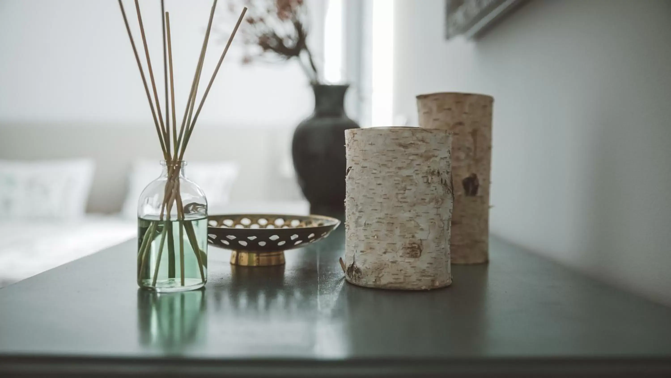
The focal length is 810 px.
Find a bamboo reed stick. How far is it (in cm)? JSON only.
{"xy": [211, 82], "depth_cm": 77.5}
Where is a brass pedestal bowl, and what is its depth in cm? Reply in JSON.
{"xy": [265, 235], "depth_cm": 85.9}
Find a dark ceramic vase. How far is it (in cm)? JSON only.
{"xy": [323, 151], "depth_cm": 138.5}
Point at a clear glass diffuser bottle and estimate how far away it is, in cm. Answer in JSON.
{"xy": [172, 233], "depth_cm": 77.6}
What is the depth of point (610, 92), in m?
0.84
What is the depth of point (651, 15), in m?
0.77
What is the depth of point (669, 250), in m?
0.75
